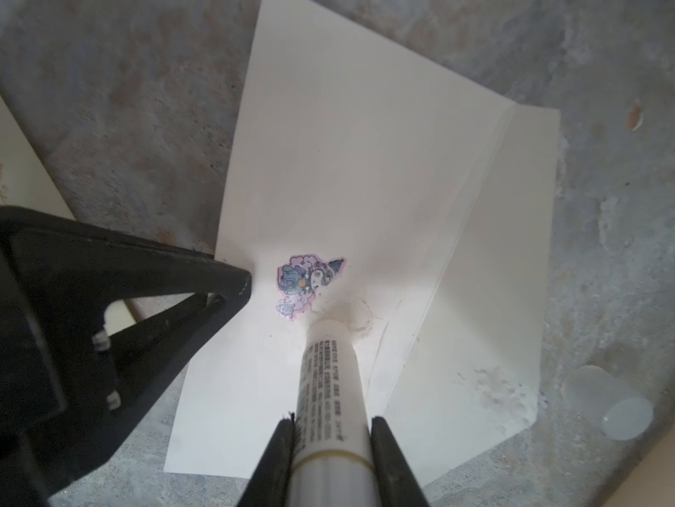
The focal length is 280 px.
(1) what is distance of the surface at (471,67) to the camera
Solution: The z-distance from the camera to the surface at (471,67) is 12.6 centimeters.
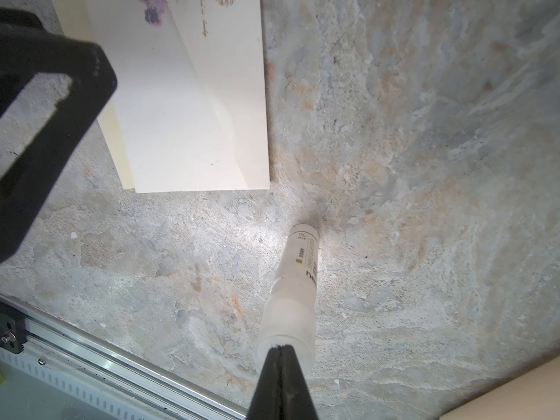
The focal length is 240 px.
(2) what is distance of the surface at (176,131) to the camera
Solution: The z-distance from the camera to the surface at (176,131) is 17.4 centimeters.
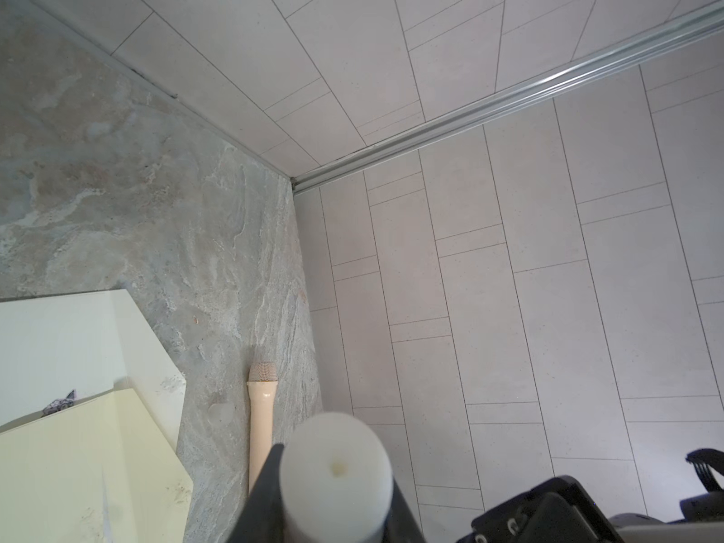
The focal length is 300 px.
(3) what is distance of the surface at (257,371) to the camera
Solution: The z-distance from the camera to the surface at (257,371) is 45.0 centimeters.
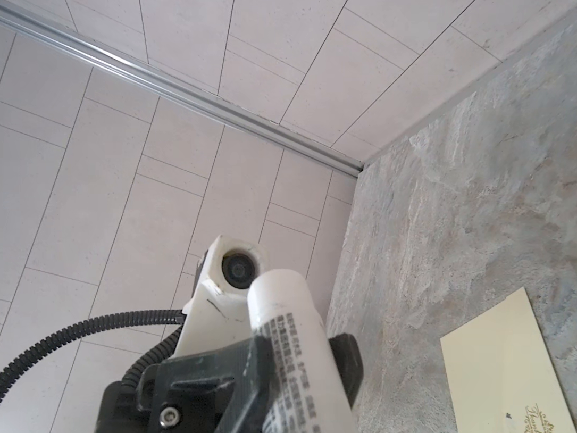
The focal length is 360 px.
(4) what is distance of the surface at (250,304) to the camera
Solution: The z-distance from the camera to the surface at (250,304) is 12.7 centimeters.
